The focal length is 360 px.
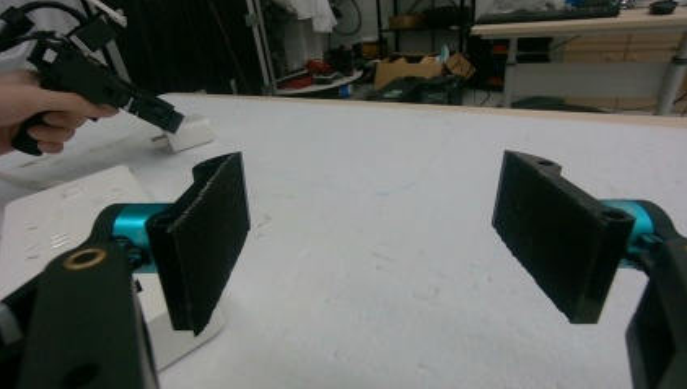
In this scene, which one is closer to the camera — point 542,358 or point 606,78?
point 542,358

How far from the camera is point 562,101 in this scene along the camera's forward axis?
1.637 meters

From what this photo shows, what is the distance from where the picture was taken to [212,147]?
41.2 cm

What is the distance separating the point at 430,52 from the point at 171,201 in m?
2.962

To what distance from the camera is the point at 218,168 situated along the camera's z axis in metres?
0.096

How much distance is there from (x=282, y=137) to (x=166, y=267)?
0.347m

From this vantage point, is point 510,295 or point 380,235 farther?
point 380,235

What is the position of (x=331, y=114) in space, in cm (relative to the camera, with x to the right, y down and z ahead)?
(-1.6, -10.5, 46.4)

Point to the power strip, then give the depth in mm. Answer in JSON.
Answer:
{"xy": [48, 218], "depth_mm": 242}

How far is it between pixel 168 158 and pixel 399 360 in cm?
34.5

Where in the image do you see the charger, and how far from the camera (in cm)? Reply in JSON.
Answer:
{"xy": [188, 134], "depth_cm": 40.5}

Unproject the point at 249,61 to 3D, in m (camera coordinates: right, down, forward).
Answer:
(-0.626, -0.893, 2.357)

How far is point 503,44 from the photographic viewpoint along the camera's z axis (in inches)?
95.56

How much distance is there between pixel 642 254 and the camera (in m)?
0.075

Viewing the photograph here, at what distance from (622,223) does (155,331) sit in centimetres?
17.0

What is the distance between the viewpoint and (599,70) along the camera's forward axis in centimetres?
148.3

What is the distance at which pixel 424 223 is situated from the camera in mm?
239

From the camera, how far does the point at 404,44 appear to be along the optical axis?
3.043 meters

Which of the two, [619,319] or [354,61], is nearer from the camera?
[619,319]
